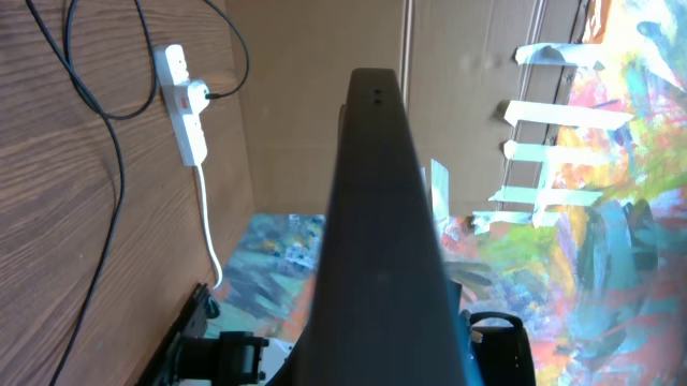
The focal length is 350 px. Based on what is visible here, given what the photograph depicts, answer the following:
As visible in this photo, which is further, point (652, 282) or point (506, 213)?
point (652, 282)

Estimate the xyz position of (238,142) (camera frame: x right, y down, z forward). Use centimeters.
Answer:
(-28.0, -13.7, 92.4)

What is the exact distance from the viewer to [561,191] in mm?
1012

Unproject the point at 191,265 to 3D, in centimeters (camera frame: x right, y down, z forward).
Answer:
(-29.5, 13.8, 66.9)

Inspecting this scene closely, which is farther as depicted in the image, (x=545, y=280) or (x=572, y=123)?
(x=545, y=280)

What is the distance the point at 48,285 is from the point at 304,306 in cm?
96.4

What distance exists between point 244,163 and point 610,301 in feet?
4.273

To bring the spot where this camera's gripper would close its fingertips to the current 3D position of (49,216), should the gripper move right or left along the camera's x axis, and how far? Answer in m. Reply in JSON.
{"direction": "left", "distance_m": 0.305}

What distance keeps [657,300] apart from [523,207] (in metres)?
0.640

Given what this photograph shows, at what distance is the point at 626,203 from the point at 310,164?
93.9 centimetres

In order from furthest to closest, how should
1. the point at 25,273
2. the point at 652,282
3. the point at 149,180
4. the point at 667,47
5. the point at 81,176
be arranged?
the point at 652,282
the point at 667,47
the point at 149,180
the point at 81,176
the point at 25,273

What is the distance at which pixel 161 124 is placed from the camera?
22.25 inches

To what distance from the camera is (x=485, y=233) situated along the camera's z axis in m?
1.089

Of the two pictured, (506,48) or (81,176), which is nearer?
(81,176)

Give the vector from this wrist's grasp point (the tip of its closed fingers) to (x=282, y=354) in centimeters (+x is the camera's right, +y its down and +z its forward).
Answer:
(-9.5, 21.6, 44.5)

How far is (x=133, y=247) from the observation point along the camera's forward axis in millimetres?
496

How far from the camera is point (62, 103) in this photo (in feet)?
1.230

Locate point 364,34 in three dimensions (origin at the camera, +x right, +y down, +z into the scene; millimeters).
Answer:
(48, -386, 843)

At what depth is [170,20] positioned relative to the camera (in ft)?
1.925

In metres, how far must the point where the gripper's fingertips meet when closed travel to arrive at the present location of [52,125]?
0.418

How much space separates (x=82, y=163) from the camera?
15.75 inches

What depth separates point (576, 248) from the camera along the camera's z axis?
1.102 metres

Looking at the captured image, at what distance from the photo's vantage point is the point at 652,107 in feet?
2.930

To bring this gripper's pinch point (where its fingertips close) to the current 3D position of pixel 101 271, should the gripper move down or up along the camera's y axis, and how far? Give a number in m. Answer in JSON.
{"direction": "down", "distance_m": 0.064}

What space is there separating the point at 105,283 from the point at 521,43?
95.8 centimetres

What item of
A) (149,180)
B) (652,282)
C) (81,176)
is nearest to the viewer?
(81,176)

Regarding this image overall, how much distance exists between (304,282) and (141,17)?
3.006 ft
